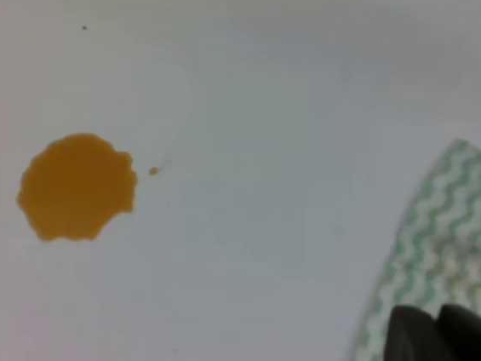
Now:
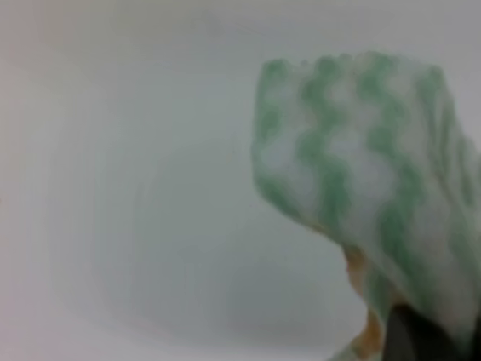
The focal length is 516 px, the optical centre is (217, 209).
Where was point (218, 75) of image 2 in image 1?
[325, 120]
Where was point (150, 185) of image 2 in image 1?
[261, 189]
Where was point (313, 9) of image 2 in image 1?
[404, 85]
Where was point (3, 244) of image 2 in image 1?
[153, 210]
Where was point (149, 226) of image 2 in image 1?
[255, 219]
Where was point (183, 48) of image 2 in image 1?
[303, 98]
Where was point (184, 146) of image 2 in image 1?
[291, 166]
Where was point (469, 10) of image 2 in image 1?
out of view
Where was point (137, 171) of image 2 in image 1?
[254, 178]
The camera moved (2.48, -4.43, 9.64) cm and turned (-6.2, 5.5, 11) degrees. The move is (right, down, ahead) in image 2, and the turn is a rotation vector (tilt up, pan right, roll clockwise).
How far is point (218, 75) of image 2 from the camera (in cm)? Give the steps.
In image 1: (325, 120)
Lens distortion: small
Without the rotation = (325, 120) rotated by (6.2, -5.5, -11) degrees = (252, 48)
Parallax in x = 252 - 218 = 34 px
Pixels from centre = 252 - 217 = 35 px
Depth = (focal length * move right - pixels from centre * move ahead) / parallax = (516 * 2.48 - 35 * 9.64) / 34 = (1279.68 - 337.4) / 34 = 942.28 / 34 = 27.7 cm
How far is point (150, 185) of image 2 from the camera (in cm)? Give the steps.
In image 1: (261, 189)
Lens distortion: small
Without the rotation = (261, 189) rotated by (6.2, -5.5, -11) degrees = (202, 130)
Parallax in y = 130 - 185 = -55 px
Pixels from centre = 130 - 209 = -79 px
Depth = (focal length * move down - pixels from centre * move ahead) / parallax = (516 * (-4.43) - (-79) * 9.64) / (-55) = (-2285.88 - (-761.56)) / (-55) = -1524.32 / (-55) = 27.7 cm
